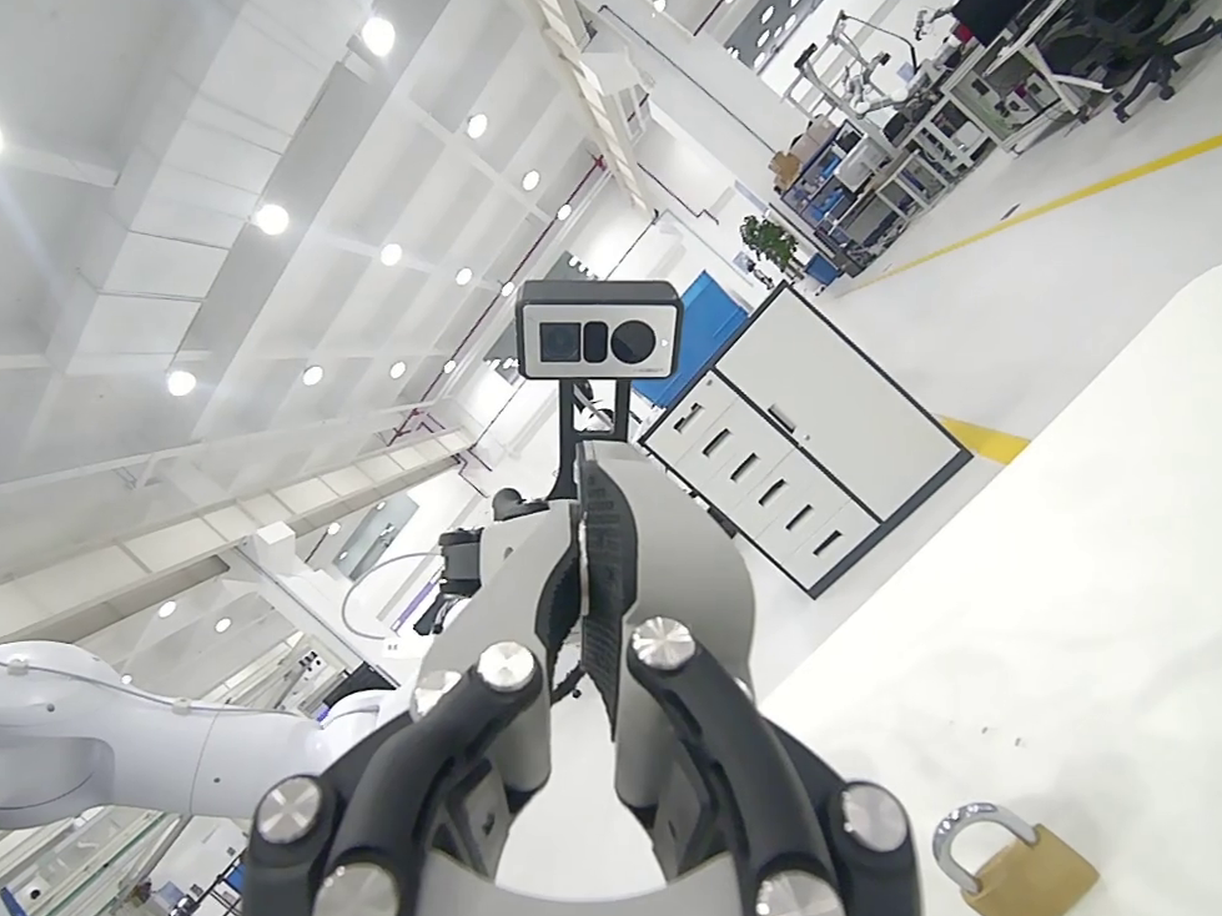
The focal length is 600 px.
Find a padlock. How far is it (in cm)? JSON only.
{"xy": [1037, 876], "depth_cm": 22.7}
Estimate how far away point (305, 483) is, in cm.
607.5
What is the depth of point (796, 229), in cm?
560.7
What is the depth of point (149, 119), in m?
2.741
